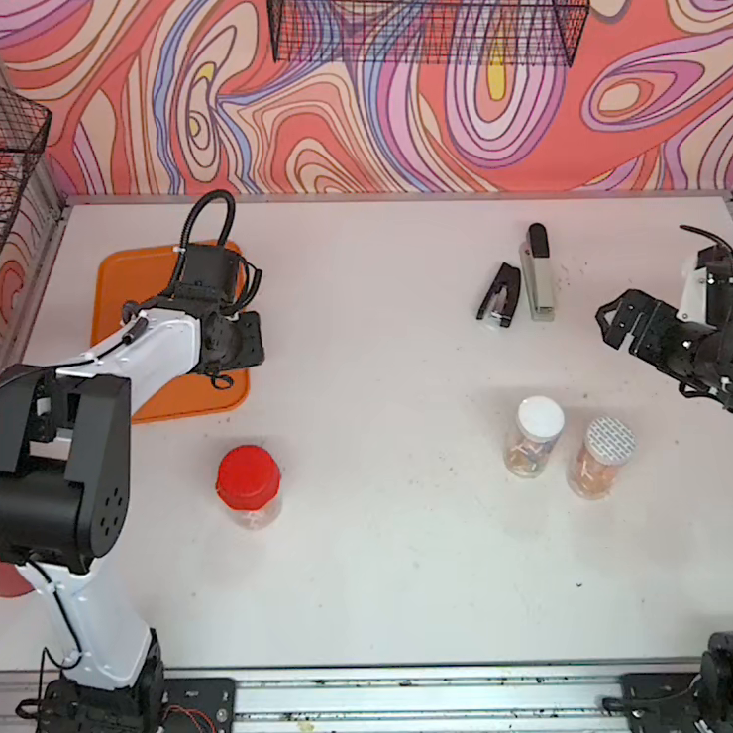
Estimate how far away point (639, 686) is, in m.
0.764
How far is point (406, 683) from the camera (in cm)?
78.1
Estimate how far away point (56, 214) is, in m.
1.238
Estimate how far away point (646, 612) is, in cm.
81.9
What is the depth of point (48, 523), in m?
0.490
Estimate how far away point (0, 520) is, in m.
0.494
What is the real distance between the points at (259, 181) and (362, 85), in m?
0.255
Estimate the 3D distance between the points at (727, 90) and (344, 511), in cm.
84.9
